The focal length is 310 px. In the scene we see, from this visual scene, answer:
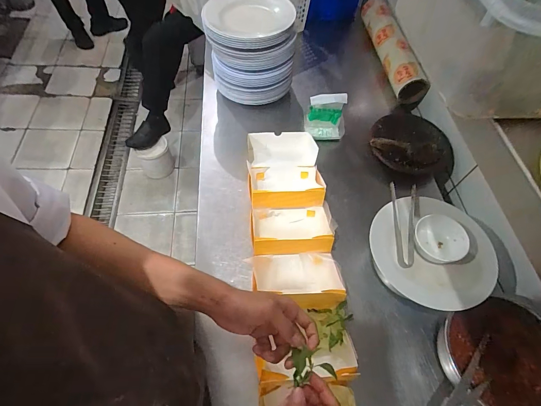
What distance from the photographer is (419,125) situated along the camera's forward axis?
0.849m

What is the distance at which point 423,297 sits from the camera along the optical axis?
52.9cm

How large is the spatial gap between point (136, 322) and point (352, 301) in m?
0.442

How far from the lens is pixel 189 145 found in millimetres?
1926

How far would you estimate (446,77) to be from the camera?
29.2cm

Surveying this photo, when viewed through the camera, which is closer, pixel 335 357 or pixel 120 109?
pixel 335 357

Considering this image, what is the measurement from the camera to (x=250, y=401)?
0.531m

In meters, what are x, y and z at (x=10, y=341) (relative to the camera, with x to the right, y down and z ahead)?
(-0.158, 0.084, 0.188)

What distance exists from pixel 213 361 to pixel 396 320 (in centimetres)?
36.2

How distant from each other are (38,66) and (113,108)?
0.646 metres

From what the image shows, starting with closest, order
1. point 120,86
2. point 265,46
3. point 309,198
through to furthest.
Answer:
1. point 309,198
2. point 265,46
3. point 120,86

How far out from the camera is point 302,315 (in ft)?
1.372

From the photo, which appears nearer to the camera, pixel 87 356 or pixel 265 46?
pixel 87 356

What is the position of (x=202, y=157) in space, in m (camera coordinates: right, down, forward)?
(-0.180, -0.120, 0.822)

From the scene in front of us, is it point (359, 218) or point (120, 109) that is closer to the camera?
point (359, 218)

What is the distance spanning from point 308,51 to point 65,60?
1946mm

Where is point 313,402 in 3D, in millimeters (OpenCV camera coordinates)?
(51, 238, 370)

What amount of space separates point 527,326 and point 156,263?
59.5cm

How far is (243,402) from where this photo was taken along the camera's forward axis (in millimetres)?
530

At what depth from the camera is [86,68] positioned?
6.812ft

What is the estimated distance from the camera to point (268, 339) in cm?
42.2

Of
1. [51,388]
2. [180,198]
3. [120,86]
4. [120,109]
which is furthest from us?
[120,86]

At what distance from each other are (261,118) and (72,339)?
0.732 metres
